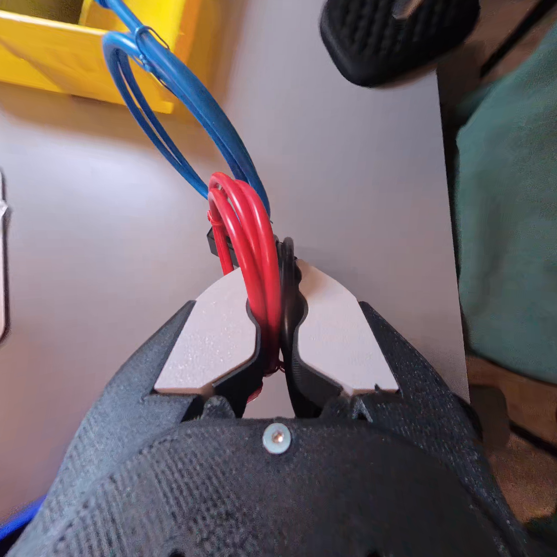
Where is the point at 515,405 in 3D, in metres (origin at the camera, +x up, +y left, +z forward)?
(-0.554, -1.032, 1.019)

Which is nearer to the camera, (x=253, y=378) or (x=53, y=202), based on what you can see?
(x=253, y=378)

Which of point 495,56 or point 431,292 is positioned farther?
point 495,56

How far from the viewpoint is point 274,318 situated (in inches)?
3.58

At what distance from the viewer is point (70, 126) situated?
0.939 ft

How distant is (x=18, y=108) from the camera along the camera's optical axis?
0.941 ft

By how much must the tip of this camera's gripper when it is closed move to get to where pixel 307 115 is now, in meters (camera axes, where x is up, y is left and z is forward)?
(0.191, -0.036, 0.143)

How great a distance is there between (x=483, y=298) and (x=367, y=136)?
23.1cm

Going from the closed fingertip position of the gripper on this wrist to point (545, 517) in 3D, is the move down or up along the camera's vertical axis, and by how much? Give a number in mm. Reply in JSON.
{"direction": "down", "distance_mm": 238}

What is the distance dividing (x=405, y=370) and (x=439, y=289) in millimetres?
260

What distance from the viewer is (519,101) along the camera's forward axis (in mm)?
217

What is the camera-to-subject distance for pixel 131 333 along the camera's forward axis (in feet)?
0.91

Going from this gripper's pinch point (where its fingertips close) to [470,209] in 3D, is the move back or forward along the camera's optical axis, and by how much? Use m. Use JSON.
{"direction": "forward", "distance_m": 0.118}

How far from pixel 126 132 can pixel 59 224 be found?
0.14m

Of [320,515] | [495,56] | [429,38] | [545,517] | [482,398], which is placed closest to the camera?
[320,515]

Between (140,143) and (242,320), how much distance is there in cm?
31.1

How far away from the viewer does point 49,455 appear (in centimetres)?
27.0

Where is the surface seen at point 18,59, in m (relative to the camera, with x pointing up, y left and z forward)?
(0.221, 0.263, 0.236)

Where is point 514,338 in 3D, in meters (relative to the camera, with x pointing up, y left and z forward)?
(-0.063, -0.244, 0.242)

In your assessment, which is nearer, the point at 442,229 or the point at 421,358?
the point at 421,358

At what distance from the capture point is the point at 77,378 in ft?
0.90

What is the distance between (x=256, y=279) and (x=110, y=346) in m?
0.28

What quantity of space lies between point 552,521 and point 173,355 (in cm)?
37.4

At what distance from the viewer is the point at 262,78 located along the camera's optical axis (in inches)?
11.37

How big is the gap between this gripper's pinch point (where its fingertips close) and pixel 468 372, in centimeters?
129.6

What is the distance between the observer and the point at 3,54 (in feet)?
0.76

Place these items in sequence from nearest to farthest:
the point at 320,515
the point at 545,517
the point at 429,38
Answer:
1. the point at 320,515
2. the point at 545,517
3. the point at 429,38
